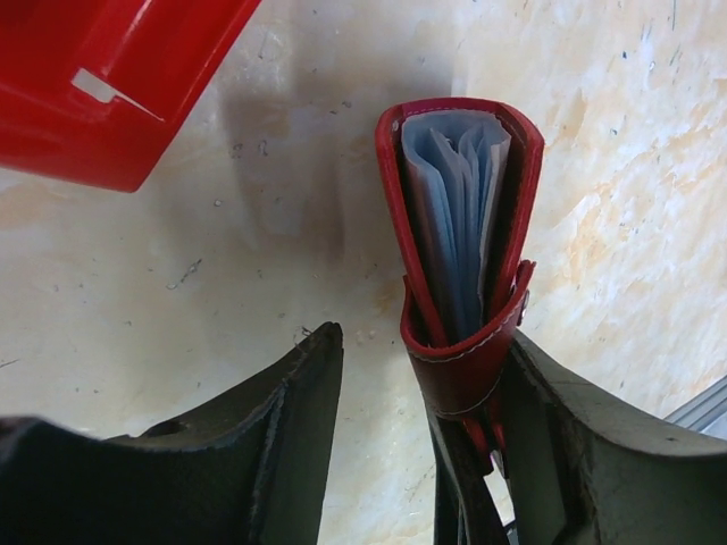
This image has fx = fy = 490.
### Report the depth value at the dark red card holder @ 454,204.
That's 12 cm.

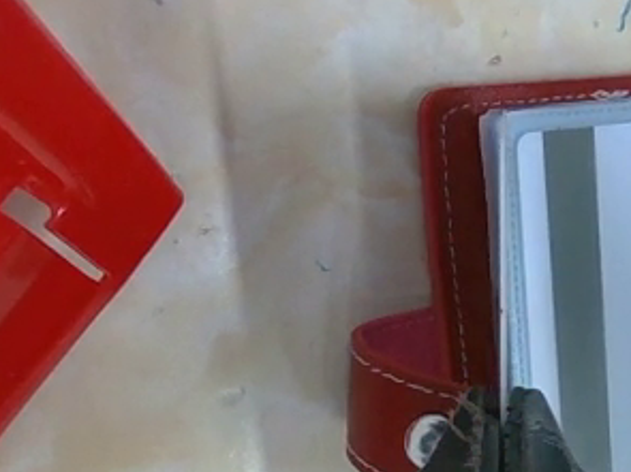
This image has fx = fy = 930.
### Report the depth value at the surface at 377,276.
That's 18 cm.

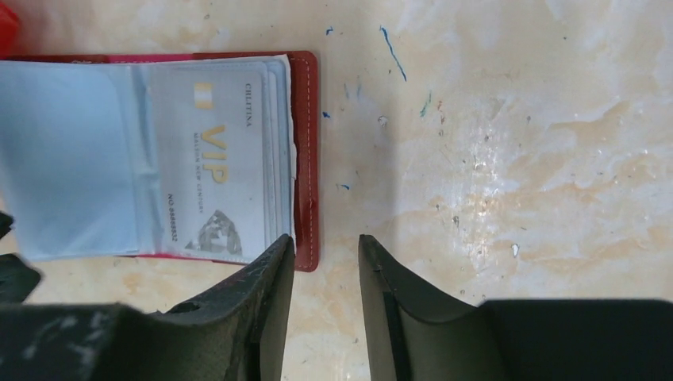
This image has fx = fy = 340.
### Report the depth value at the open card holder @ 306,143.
That's 16 cm.

